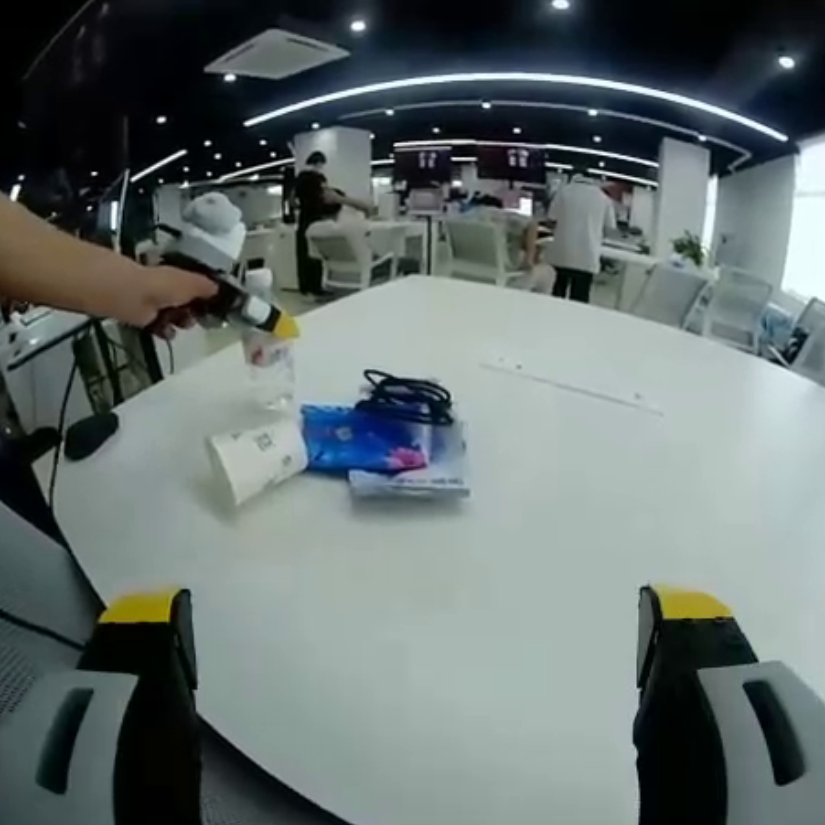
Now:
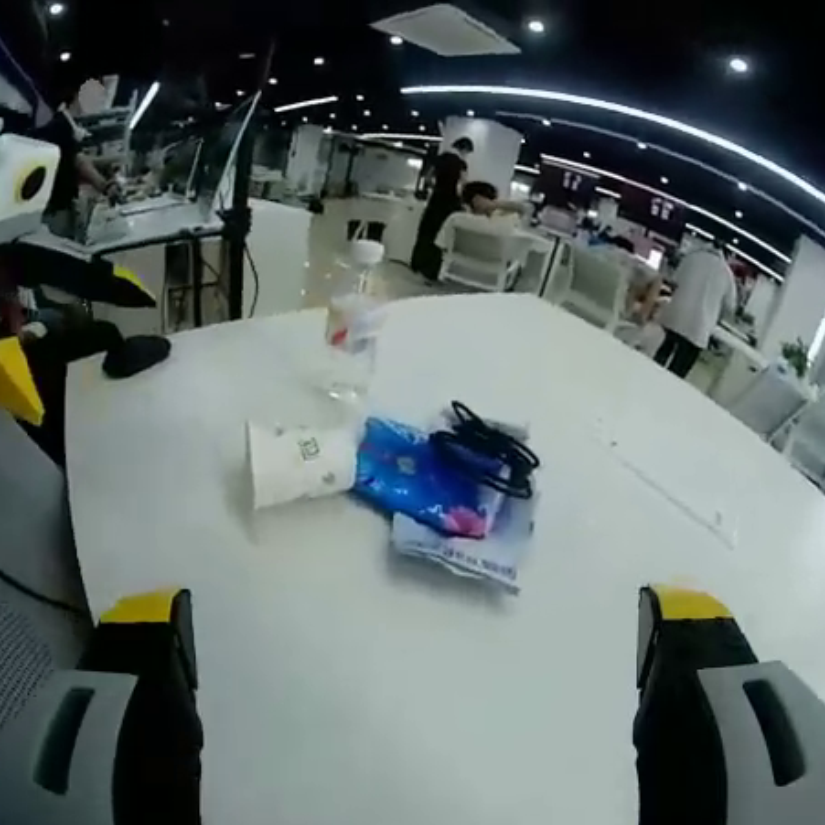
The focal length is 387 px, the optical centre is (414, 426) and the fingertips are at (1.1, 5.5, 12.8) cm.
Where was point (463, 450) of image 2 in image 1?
[386, 402]
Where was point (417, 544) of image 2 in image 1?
[373, 484]
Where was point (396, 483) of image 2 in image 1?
[341, 449]
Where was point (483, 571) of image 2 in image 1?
[434, 486]
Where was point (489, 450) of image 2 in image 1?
[406, 398]
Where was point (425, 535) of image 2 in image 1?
[377, 478]
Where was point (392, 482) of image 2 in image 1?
[338, 449]
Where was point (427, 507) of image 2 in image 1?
[372, 458]
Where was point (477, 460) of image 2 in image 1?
[399, 405]
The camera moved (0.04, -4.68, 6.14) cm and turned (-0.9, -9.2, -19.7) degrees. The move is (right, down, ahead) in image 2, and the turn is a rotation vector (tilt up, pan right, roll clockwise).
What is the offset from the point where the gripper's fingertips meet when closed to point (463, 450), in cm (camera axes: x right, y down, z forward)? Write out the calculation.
Same point in image 1: (386, 402)
Lens distortion: small
Without the rotation = (386, 402) rotated by (0.9, 9.2, 19.7) degrees = (458, 398)
Disparity in y = 398 - 450 = -52 px
Pixels from centre = 398 - 426 = -28 px
Depth = (focal length * move down - pixels from centre * move ahead) / disparity = (387 * (-4.68) - (-28) * 6.14) / (-52) = (-1811.16 - (-171.92)) / (-52) = -1639.24 / (-52) = 31.5 cm
Right of the camera = (x - centre x) * depth / focal length = (463 - 414) * 31.5 / 387 = 4.0 cm
Down from the camera = (y - centre y) * depth / focal length = (450 - 426) * 31.5 / 387 = 2.0 cm
From the fingertips = (right, down, depth) - fingertips = (4.0, 2.0, 31.5) - (1.1, 5.5, 12.8) = (2.9, -3.5, 18.7) cm
Between the fingers? no
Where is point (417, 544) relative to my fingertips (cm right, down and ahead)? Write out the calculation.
Same point in image 1: (373, 484)
Lens distortion: small
Without the rotation = (373, 484) rotated by (0.9, 9.2, 19.7) degrees = (418, 471)
Disparity in y = 471 - 544 = -73 px
Pixels from centre = 471 - 426 = 45 px
Depth = (focal length * move down - pixels from centre * move ahead) / disparity = (387 * (-4.68) - 45 * 6.14) / (-73) = (-1811.16 - 276.3) / (-73) = -2087.46 / (-73) = 28.6 cm
Right of the camera: about 0.3 cm
Down from the camera: about 9.0 cm
From the fingertips = (right, down, depth) - fingertips = (0.3, 9.0, 28.6) - (1.1, 5.5, 12.8) = (-0.8, 3.5, 15.8) cm
Between the fingers? no
